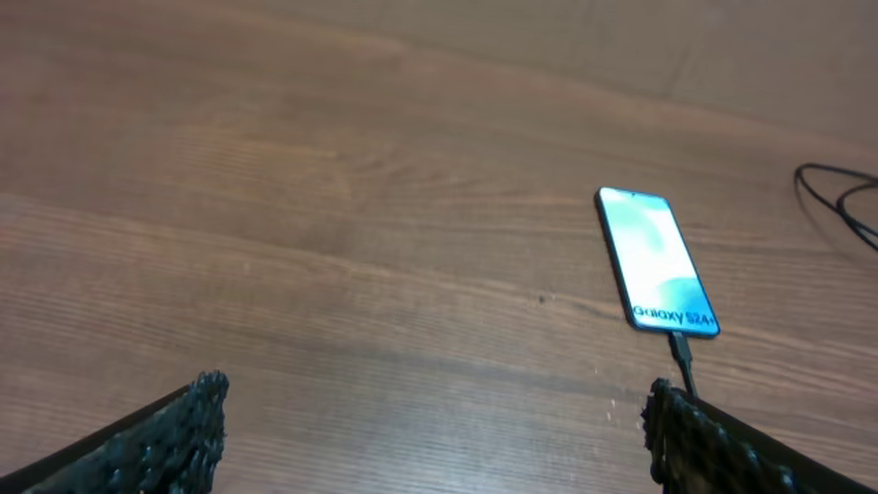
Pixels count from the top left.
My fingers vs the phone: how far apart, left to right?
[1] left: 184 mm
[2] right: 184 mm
2
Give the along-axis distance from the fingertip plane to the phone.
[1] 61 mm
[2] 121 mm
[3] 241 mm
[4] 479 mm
3
